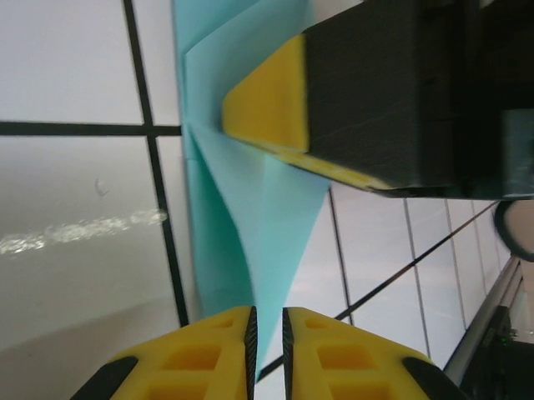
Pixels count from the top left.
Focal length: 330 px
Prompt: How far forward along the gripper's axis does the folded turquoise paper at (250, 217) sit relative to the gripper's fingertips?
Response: 5.3 cm

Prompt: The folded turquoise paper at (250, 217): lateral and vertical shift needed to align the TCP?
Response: left 0.8 cm; up 0.5 cm

